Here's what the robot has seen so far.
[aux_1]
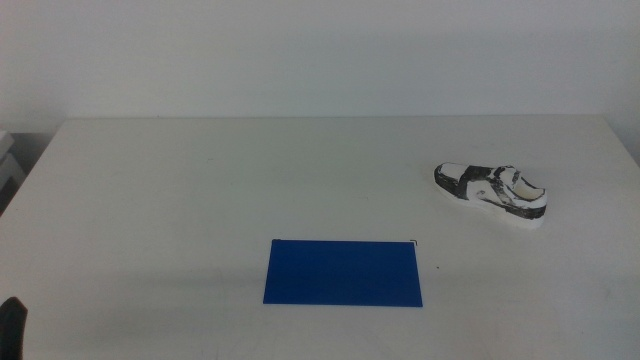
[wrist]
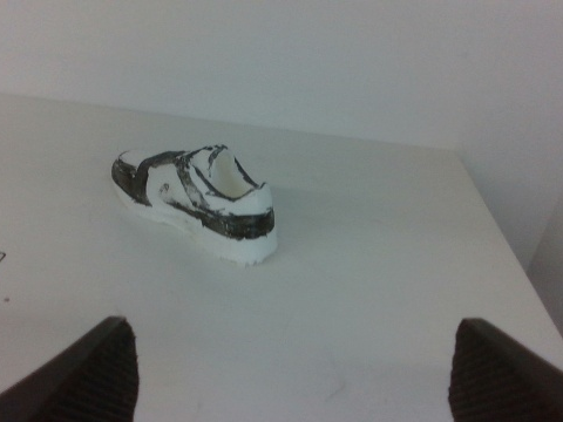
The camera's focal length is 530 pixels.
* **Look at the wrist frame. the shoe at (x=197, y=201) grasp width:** 0.078 m
